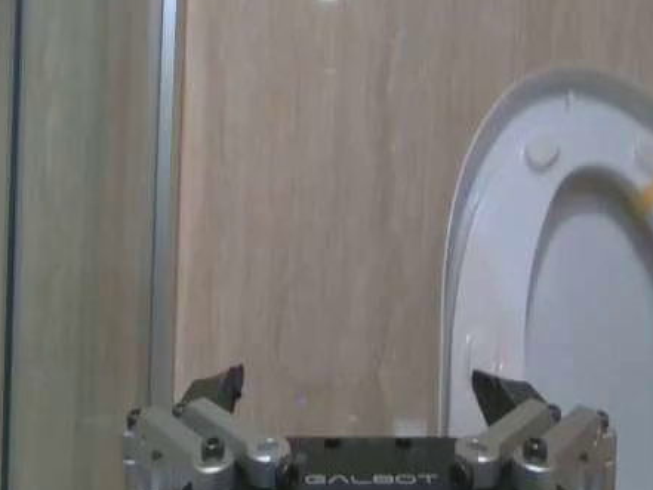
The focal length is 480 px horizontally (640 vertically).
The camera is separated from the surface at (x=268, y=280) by 90.6 cm.
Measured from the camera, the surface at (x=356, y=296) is 90.1 cm away.
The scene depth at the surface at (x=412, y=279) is 90.0 cm.
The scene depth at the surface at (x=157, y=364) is 87.1 cm.
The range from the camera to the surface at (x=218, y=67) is 92.4 cm.
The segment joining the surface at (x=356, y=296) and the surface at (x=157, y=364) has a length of 37.0 cm.
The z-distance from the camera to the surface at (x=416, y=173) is 90.9 cm.
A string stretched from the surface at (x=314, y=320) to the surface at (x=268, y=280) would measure 10.3 cm.
